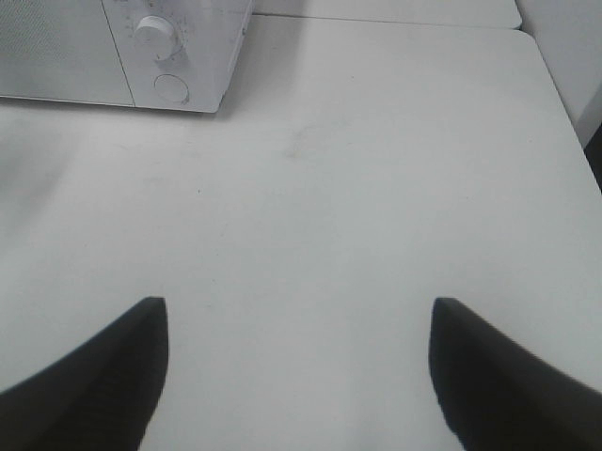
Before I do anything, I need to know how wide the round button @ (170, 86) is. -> about 1.4in
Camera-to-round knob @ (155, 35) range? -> about 17.0in
